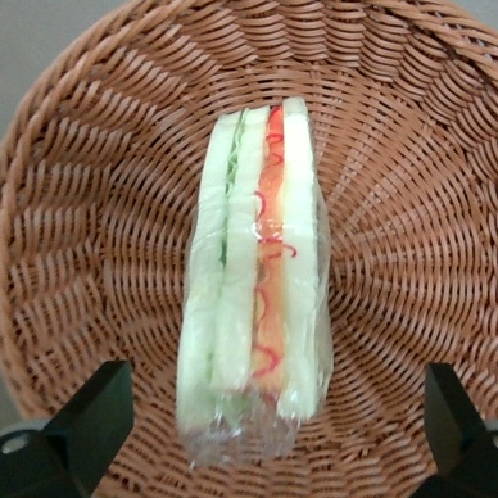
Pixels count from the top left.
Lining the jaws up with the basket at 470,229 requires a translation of 10 cm right and 2 cm up.
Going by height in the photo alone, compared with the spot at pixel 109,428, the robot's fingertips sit higher.
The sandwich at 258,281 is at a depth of 18 cm.
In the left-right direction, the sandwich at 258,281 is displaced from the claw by 1 cm left.
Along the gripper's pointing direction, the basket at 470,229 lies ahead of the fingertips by 11 cm.
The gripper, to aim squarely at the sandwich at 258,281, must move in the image up.
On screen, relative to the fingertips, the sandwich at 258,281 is higher.
